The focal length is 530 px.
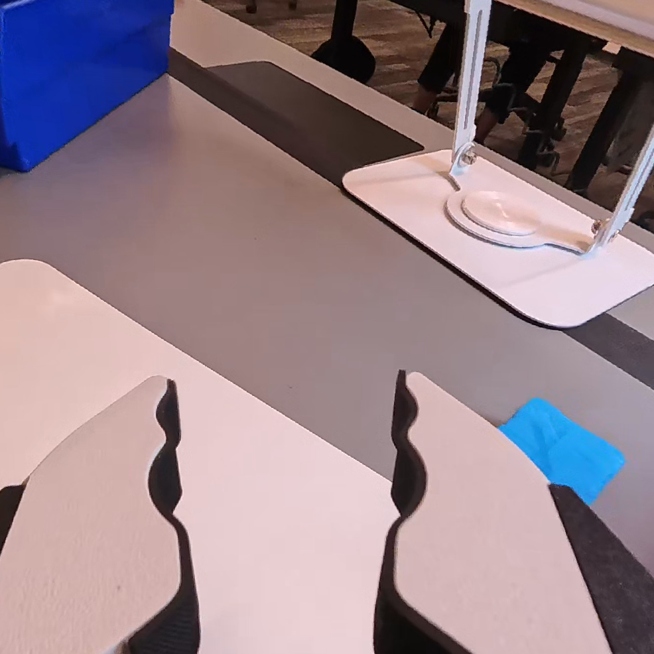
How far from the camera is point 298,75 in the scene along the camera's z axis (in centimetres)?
66.5

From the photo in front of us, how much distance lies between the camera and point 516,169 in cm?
55.2

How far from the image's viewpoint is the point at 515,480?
92mm

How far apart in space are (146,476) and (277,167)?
1.375 ft

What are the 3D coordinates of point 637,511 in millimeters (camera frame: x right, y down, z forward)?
(146, 90, 253)

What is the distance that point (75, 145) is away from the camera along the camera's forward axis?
44.7cm

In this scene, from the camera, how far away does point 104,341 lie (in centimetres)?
27.9

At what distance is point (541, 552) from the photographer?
0.251ft

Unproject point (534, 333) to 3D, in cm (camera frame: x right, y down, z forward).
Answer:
(13.0, 0.8, 35.3)

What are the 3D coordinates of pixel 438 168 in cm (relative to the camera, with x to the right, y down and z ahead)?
(9.5, -13.4, 51.4)

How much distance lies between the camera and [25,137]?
1.276 feet

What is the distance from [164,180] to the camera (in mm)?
428

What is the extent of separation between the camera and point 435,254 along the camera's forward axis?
0.408 m
